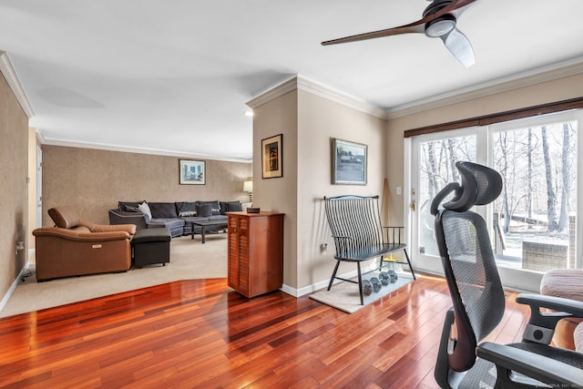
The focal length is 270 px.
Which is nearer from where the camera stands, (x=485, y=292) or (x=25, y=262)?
(x=485, y=292)

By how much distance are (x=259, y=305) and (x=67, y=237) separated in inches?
107

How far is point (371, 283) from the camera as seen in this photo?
296cm

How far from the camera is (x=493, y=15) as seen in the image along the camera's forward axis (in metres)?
1.92

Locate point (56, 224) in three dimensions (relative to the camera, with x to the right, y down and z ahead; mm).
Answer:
(-3280, 420, 3801)

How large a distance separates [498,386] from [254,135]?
10.5 ft

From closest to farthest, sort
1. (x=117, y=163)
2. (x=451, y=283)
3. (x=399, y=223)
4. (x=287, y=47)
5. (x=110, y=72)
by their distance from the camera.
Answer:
(x=451, y=283) < (x=287, y=47) < (x=110, y=72) < (x=399, y=223) < (x=117, y=163)

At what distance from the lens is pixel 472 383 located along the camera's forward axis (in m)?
0.95

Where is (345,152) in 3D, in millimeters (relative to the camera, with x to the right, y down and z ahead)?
(672, -520, 3371)

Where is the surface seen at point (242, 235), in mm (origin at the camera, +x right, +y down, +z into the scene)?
(-521, 438, 2906)

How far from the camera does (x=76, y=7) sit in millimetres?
1807

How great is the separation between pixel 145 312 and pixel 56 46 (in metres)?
2.43

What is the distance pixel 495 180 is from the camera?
1.09 m

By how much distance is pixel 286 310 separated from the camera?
8.41ft

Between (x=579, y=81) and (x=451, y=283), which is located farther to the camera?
(x=579, y=81)

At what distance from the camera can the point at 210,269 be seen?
13.1 feet

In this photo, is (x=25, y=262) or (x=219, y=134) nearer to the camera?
(x=25, y=262)

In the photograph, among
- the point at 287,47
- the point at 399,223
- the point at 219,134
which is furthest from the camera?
the point at 219,134

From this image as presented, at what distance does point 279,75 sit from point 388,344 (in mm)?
2626

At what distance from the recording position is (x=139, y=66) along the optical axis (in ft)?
8.70

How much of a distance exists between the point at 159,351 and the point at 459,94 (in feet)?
13.1

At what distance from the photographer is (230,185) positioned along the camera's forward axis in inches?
350

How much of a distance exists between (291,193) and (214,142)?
4.05 m
